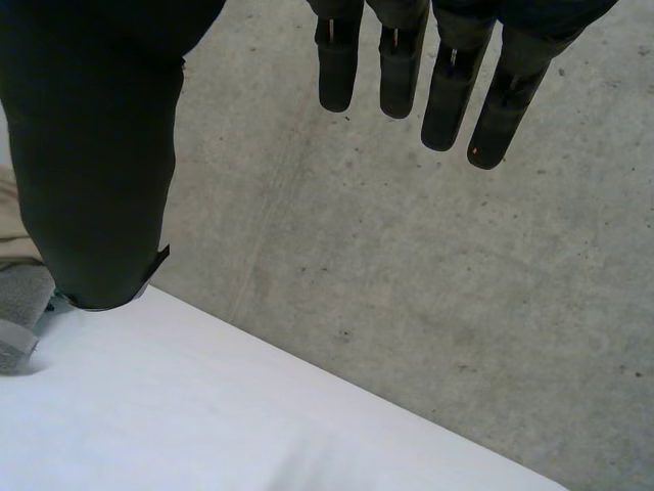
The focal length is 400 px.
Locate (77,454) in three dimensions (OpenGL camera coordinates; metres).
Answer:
(-0.217, -0.187, -0.351)

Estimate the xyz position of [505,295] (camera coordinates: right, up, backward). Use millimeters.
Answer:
(291, -85, -642)

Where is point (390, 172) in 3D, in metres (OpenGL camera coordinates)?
(0.113, 0.117, -0.677)

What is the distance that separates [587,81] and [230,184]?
60.4 cm

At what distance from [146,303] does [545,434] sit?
70.2cm

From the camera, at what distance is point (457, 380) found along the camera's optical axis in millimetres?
666

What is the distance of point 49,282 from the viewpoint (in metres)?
0.51

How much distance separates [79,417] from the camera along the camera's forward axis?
15.47 inches

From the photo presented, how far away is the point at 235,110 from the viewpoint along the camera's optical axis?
74.0cm

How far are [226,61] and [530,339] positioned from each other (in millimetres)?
712

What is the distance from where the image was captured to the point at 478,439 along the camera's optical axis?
66.2cm

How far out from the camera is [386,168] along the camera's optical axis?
0.68 m

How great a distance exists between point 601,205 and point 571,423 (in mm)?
344

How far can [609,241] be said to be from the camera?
603mm

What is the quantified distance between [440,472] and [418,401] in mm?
148

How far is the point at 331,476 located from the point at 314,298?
1.042ft

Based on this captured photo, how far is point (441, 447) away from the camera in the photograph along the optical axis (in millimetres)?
607

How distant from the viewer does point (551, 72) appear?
61.0 centimetres
